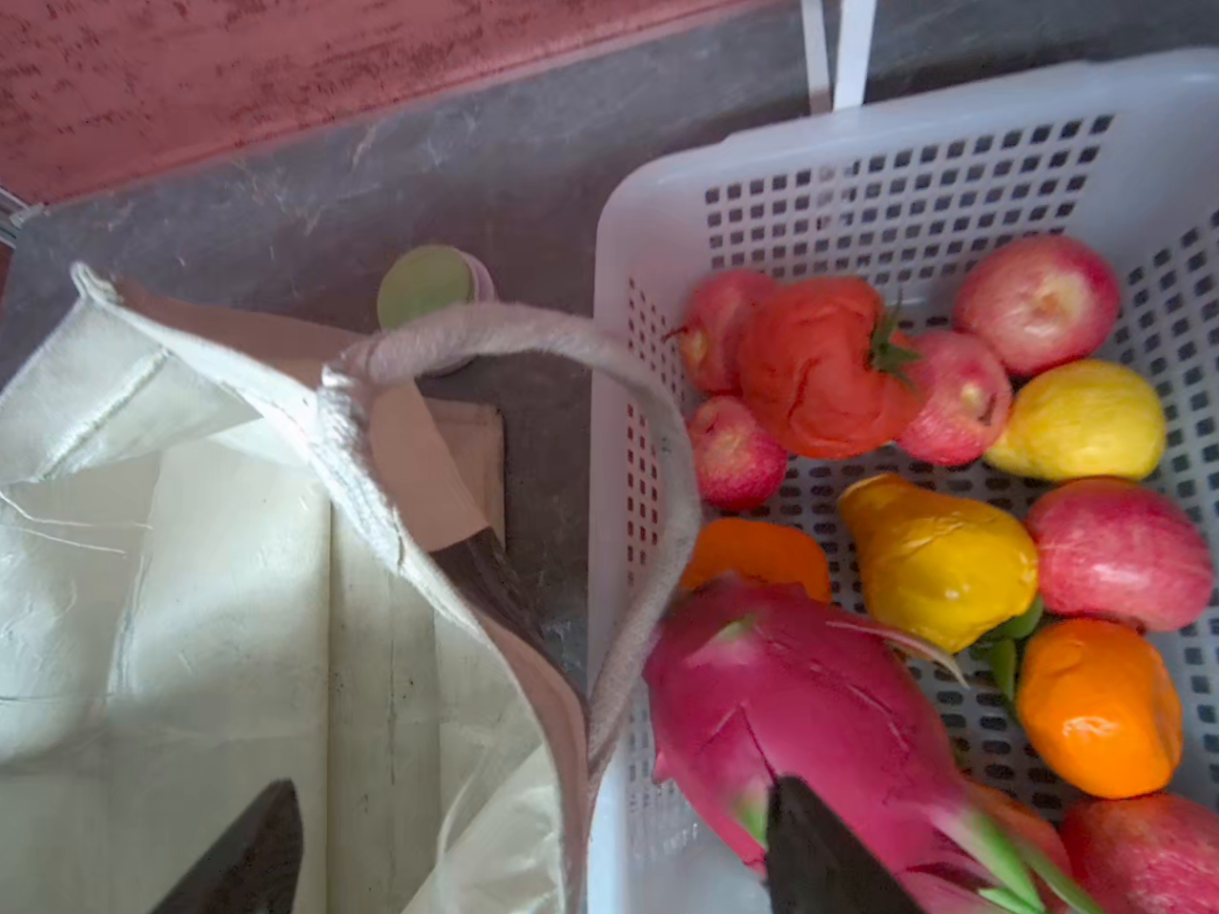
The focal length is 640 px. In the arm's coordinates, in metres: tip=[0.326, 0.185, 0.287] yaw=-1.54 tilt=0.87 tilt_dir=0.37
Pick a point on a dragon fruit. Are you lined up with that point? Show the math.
Dragon fruit: pixel (798, 702)
Where the gripper would land if it went straight down: (671, 749)
Gap right in the picture ≈ 0.042 m
Gap up in the picture ≈ 0.014 m
Picture right, in the arm's axes = (cos(yaw), sin(yaw)) = (cos(-1.54), sin(-1.54)) = (0.031, -1.000)
Picture up, in the arm's axes = (-sin(yaw), cos(yaw)) = (1.000, 0.031)
Move = gap right · picture right + gap up · picture up = 0.042 · (0.031, -1.000) + 0.014 · (1.000, 0.031) = (0.015, -0.042) m
Target = tip + move = (0.326, 0.185) + (0.015, -0.042) = (0.341, 0.143) m
Distance to move = √(0.015² + (-0.042)²) = 0.045 m
Lined up (within 0.02 m)? 0.045 ≥ 0.02, so no
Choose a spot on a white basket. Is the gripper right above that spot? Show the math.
White basket: pixel (908, 127)
Where the gripper would land if it went straight down: (671, 749)
Gap right in the picture ≈ 0.118 m
Gap up in the picture ≈ 0.234 m
Picture right, in the arm's axes = (cos(yaw), sin(yaw)) = (cos(-1.54), sin(-1.54)) = (0.031, -1.000)
Picture up, in the arm's axes = (-sin(yaw), cos(yaw)) = (1.000, 0.031)
Move = gap right · picture right + gap up · picture up = 0.118 · (0.031, -1.000) + 0.234 · (1.000, 0.031) = (0.238, -0.111) m
Target = tip + move = (0.326, 0.185) + (0.238, -0.111) = (0.564, 0.074) m
Distance to move = √(0.238² + (-0.111)²) = 0.263 m
Lined up (within 0.02 m)? 0.263 ≥ 0.02, so no
